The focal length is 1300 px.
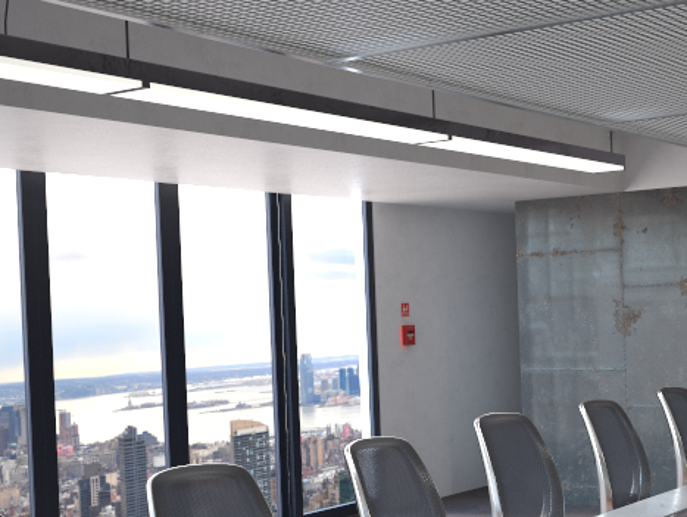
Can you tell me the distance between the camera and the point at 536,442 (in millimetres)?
5807

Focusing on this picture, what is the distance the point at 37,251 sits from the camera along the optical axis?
26.5 ft

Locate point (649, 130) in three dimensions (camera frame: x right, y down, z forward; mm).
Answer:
(1210, -506, 5128)

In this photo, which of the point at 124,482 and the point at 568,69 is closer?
the point at 568,69

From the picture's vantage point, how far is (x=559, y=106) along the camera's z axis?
4.47m

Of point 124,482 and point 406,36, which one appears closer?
point 406,36

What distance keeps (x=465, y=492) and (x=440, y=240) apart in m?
2.27

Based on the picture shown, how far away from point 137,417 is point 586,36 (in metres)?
5.92

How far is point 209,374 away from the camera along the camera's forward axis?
364 inches

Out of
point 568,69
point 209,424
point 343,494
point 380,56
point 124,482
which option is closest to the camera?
point 380,56

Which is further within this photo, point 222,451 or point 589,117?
point 222,451

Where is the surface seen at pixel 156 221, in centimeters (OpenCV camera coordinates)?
(-125, -24, 893)

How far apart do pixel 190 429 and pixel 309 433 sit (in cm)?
124

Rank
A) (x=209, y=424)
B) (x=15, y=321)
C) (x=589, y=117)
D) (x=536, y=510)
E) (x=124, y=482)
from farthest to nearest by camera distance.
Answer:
(x=209, y=424) → (x=124, y=482) → (x=15, y=321) → (x=536, y=510) → (x=589, y=117)

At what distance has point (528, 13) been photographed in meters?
3.07

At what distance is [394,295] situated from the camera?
36.0ft

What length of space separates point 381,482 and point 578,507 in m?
6.12

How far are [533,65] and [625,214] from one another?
6.86 metres

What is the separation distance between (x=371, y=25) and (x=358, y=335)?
752 centimetres

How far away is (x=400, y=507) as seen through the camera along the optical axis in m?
4.72

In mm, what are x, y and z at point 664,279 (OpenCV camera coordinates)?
(2524, 159, 10134)

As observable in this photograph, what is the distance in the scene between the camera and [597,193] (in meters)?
10.5

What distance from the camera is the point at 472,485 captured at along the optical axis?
38.7ft
